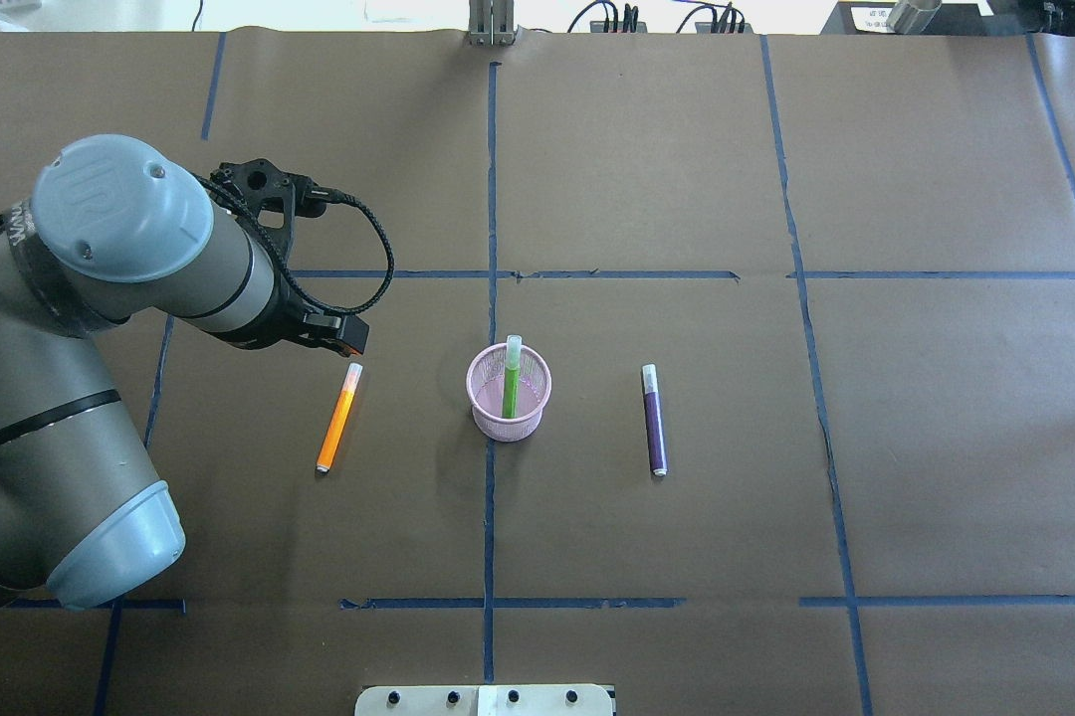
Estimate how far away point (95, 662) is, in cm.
73.2
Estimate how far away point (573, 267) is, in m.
0.899
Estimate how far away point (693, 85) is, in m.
1.012
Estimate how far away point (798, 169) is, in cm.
95.9
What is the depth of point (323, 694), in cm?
72.0
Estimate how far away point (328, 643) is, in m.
0.739
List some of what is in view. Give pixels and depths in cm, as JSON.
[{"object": "small steel cup", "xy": [908, 17], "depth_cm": 107.8}, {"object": "aluminium frame post", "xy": [491, 23], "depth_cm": 99.2}, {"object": "purple highlighter pen", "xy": [650, 373], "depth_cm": 85.2}, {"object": "black box under cup", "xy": [954, 18], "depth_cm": 110.8}]
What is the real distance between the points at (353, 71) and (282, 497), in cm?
62.1
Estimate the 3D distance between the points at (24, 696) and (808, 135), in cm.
116.1
